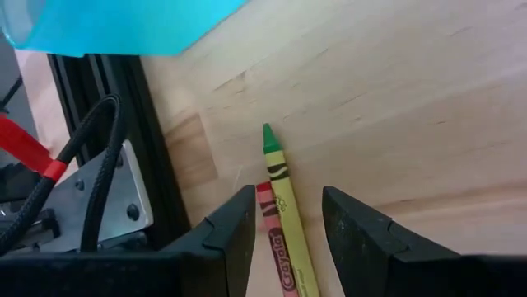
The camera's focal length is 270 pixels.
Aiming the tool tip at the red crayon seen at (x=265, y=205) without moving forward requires 1.0 cm left and 1.0 cm down.
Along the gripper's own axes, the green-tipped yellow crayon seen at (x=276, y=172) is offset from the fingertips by 0.6 cm left, 0.6 cm up and 1.2 cm forward.
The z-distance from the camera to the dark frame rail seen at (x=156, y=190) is 14.9 cm.
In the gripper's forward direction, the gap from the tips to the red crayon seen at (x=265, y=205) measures 1.0 cm.
